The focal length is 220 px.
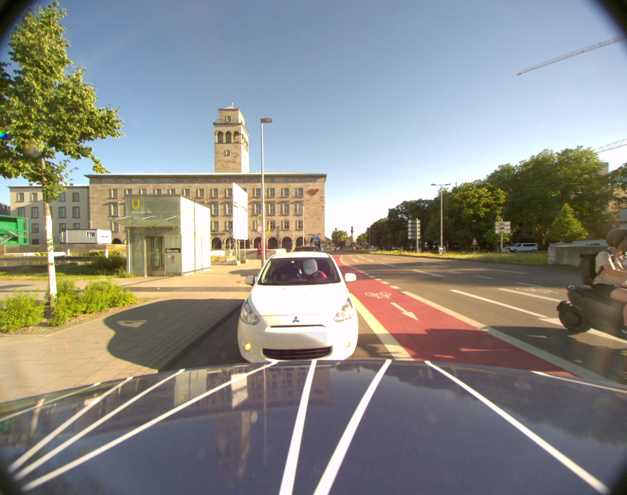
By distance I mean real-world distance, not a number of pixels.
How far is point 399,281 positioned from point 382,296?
10.4ft

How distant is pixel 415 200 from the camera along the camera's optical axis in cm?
7331

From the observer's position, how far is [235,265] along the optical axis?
18782mm

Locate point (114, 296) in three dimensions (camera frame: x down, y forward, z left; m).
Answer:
(1.26, 5.96, 5.43)

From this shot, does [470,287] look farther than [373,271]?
No

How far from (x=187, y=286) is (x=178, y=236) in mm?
3404

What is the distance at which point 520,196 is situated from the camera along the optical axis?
56407 mm

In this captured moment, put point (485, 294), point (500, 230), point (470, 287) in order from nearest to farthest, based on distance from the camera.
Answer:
point (485, 294), point (470, 287), point (500, 230)

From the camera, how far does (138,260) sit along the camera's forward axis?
11.3m

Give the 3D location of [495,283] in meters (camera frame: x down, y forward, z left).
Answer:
(1.36, 8.90, -7.29)

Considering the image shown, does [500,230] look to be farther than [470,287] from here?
Yes

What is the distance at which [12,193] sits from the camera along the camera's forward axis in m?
57.8

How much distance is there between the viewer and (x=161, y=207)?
11211 millimetres

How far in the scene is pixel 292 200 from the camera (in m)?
55.8

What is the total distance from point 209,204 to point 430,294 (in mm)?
58323

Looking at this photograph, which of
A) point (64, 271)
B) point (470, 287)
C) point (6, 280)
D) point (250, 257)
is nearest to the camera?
point (470, 287)

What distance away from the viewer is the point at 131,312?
5681 mm

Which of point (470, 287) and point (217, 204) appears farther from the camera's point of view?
point (217, 204)

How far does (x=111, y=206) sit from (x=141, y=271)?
61808mm

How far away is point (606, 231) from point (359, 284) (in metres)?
81.7

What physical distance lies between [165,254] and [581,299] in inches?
556

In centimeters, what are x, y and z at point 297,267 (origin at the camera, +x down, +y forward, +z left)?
(33, 404, 32)

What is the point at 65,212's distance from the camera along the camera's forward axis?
66743mm
